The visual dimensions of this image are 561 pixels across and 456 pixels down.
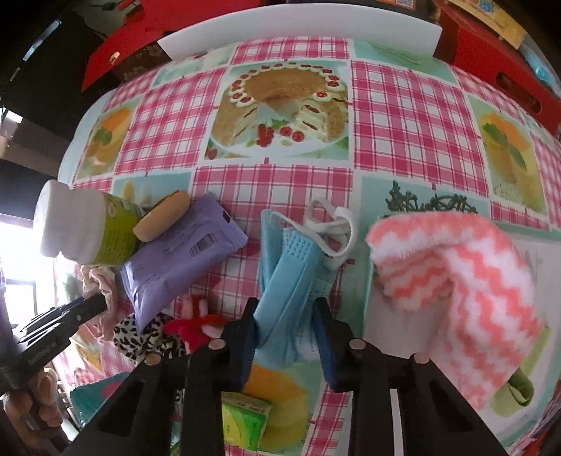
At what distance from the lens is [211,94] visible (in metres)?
0.164

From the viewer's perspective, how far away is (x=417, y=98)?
12.9cm

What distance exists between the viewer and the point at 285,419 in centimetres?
12.8

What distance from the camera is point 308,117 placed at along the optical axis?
14.5 centimetres

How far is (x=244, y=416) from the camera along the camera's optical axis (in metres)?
0.111

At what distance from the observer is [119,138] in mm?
185

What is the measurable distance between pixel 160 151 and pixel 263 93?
4.37 inches

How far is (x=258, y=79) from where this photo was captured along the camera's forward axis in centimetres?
15.5

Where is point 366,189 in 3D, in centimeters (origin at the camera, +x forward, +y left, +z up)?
(13.4, -5.6, 3.9)

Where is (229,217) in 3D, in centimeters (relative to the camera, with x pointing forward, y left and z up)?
(13.3, 3.5, 1.9)

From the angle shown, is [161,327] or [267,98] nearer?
[161,327]

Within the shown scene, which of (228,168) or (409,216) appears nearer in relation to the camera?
(409,216)

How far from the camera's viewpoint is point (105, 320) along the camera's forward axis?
147 millimetres

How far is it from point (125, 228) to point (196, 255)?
7.0 cm

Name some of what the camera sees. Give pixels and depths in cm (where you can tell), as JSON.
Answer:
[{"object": "purple packet", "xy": [175, 256], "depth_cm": 12.7}, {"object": "white tray", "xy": [389, 326], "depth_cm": 12.0}, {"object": "blue face mask", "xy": [291, 256], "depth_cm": 12.1}, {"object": "bottle", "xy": [84, 225]}, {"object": "tan bun-shaped toy", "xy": [161, 219], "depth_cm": 12.5}, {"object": "green box", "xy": [245, 424], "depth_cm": 11.0}]

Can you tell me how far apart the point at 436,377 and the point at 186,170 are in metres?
0.210

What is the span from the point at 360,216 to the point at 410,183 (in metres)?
0.046
